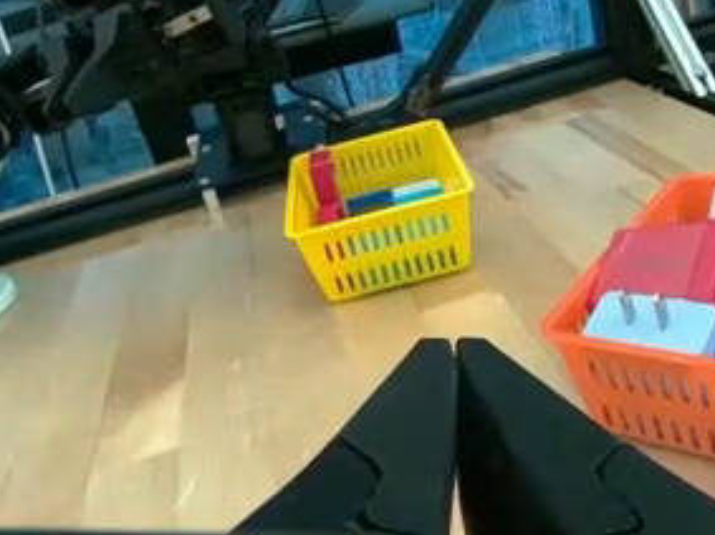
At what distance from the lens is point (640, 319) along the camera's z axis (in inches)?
12.17

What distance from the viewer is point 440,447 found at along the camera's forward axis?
2.91 inches

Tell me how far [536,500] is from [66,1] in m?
0.572

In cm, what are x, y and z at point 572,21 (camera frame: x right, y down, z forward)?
(21.3, -24.5, 79.6)

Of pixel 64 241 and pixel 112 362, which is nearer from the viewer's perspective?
pixel 112 362

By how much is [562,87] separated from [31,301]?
0.505 m

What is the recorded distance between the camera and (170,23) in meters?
0.533

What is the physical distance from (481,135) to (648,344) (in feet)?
1.488

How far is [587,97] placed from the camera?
748 mm

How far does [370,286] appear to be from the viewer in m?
0.504

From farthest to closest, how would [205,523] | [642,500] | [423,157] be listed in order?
[423,157], [205,523], [642,500]

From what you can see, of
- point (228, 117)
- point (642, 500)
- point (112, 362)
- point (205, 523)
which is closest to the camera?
point (642, 500)

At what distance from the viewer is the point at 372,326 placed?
1.565 ft

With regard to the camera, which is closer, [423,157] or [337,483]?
[337,483]

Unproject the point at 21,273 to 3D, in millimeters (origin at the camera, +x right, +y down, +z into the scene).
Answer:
(-289, 5, 707)

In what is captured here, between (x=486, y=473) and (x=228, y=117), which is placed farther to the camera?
(x=228, y=117)

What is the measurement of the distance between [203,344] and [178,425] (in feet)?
0.270

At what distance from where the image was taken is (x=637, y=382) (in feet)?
1.009

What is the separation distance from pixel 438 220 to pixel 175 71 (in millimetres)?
212

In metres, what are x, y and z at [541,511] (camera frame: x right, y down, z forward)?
(0.015, 0.020, 0.066)

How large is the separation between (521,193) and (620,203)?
0.077 metres

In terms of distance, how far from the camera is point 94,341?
0.549 meters

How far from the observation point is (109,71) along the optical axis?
0.523m
